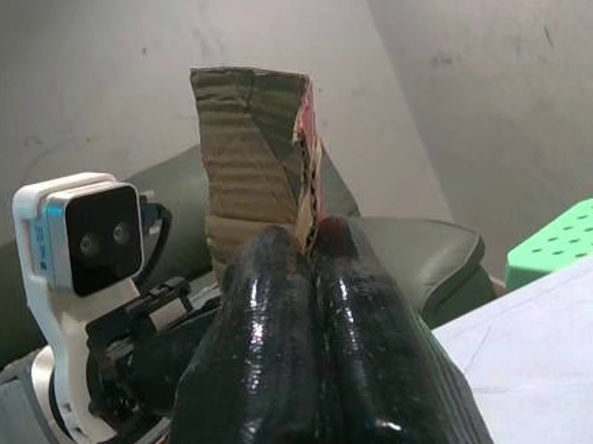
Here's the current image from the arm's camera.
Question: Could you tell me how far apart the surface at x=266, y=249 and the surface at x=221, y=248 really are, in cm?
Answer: Close to 8.9 centimeters.

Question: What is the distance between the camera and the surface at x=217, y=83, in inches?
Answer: Its depth is about 5.4 inches.

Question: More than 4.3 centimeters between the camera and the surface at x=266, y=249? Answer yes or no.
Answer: yes

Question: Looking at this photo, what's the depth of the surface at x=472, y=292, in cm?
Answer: 107.5 centimeters from the camera.

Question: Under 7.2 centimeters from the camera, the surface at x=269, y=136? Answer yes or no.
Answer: no

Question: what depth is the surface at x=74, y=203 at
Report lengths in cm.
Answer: Its depth is about 20.5 centimeters.

